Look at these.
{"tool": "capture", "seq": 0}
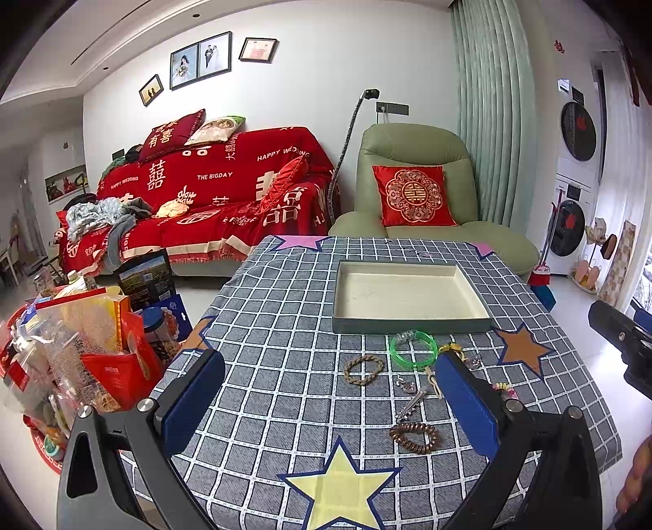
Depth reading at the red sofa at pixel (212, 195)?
1674 millimetres

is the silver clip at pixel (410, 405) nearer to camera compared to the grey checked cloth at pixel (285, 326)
yes

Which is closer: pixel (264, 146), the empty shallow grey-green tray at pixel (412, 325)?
the empty shallow grey-green tray at pixel (412, 325)

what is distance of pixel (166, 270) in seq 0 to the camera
642 millimetres

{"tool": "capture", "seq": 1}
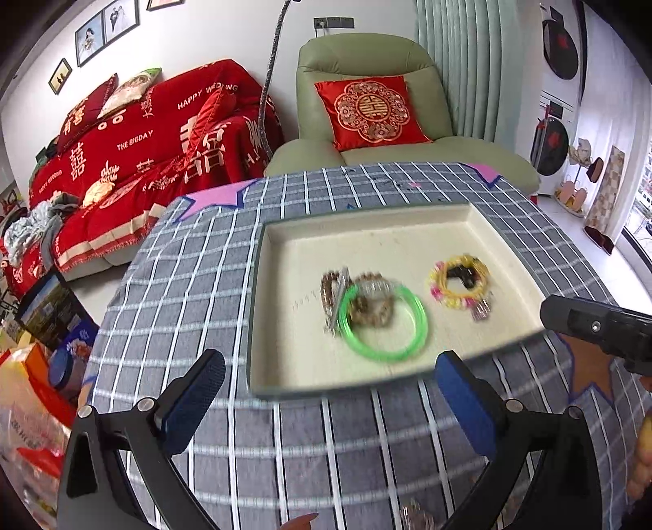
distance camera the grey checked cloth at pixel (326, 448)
154 millimetres

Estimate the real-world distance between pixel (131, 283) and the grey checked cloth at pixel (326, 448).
342 millimetres

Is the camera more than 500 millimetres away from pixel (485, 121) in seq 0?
yes

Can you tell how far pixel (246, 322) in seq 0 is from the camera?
442 millimetres

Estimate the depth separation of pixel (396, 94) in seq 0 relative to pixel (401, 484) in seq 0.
1320 millimetres

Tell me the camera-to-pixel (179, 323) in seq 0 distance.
661 millimetres

